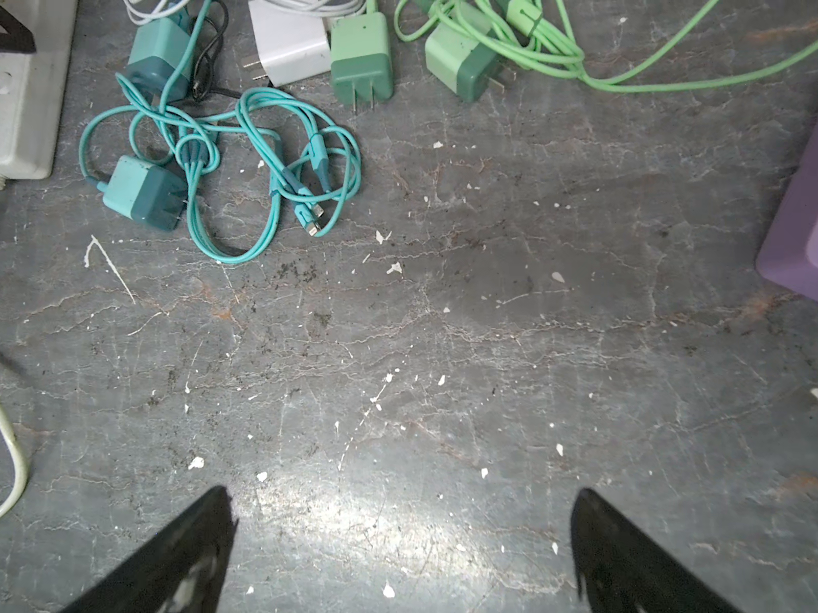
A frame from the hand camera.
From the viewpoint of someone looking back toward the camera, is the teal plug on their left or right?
Right.

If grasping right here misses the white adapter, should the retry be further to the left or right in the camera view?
Left.

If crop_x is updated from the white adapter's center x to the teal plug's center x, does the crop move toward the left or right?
Left.

